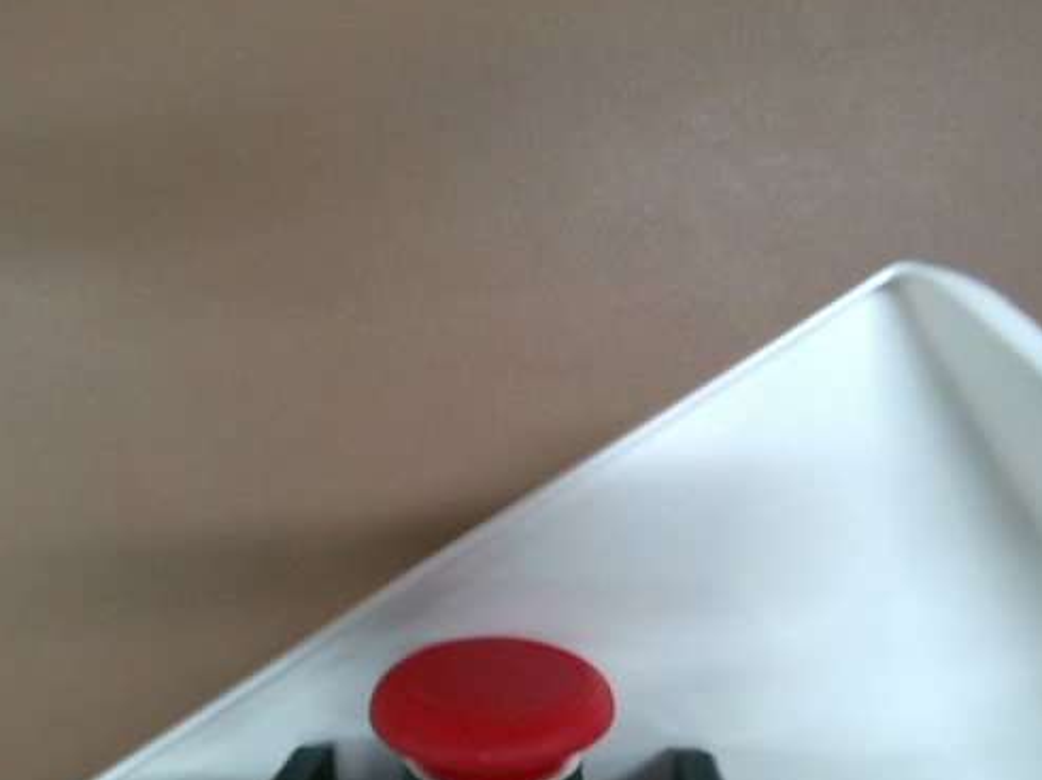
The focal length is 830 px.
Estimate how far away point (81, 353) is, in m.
0.29
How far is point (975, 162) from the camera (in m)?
0.28
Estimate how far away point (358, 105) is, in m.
0.28
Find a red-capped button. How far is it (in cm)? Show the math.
Location: (490, 713)
Opposite edges: (371, 715), (613, 715)
Size in the image = 613 - 371 = 242 px
True size ≈ 4.3 cm
Distance = focal length · true size / size in the image = 830 · 4.3 / 242 = 14.7 cm
